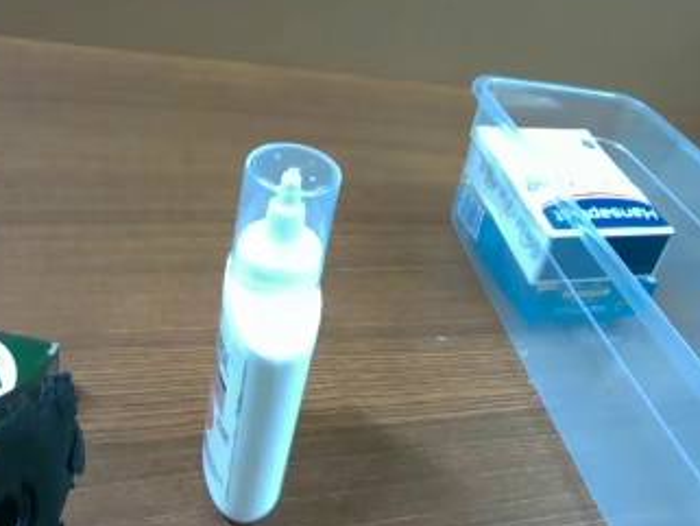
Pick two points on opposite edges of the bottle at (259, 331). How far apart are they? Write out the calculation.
Real size ≈ 2.9 cm
Opposite edges: (221, 326), (314, 340)
Size in the image = √((314 - 221)² + (340 - 326)²) = 94 px
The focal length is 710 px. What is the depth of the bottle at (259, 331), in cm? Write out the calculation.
Distance = focal length · real size / size in the image = 710 · 2.9 / 94 = 21.9 cm
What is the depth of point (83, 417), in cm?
28.1
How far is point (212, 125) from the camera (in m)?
0.505
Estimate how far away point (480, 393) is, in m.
0.349
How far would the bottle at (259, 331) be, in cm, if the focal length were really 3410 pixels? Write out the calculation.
Distance = focal length · real size / size in the image = 3410 · 2.9 / 94 = 105.2 cm
